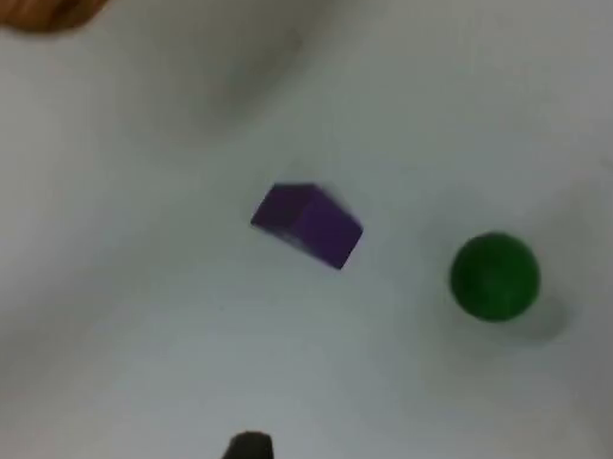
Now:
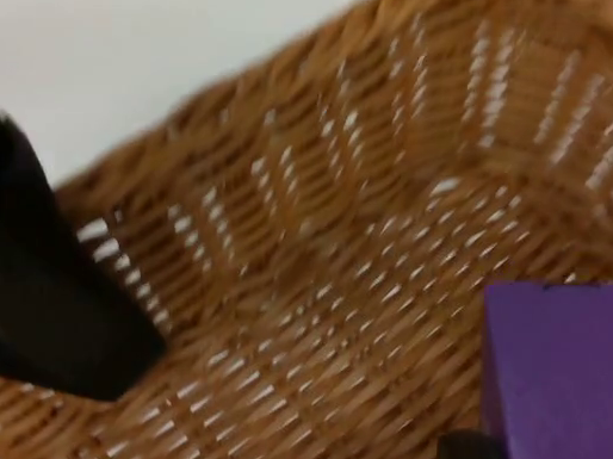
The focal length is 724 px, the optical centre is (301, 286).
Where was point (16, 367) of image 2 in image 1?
moved
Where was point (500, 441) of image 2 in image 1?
on the gripper
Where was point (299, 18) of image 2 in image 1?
out of view
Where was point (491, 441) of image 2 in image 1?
on the gripper
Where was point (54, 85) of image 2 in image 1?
out of view
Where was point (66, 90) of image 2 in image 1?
out of view
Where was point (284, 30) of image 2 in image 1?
out of view
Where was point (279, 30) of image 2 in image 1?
out of view
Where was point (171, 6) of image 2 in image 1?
out of view
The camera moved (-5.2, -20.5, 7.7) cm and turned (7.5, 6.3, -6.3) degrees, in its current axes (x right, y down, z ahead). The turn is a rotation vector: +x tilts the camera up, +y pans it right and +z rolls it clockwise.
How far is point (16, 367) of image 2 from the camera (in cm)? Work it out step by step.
Match in image 1: it moved, so can't triangulate
Depth by eye ≈ 16.5 cm
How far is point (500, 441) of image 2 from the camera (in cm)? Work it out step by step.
Match in image 1: it moves with the camera, so can't triangulate
Depth by eye ≈ 11.3 cm
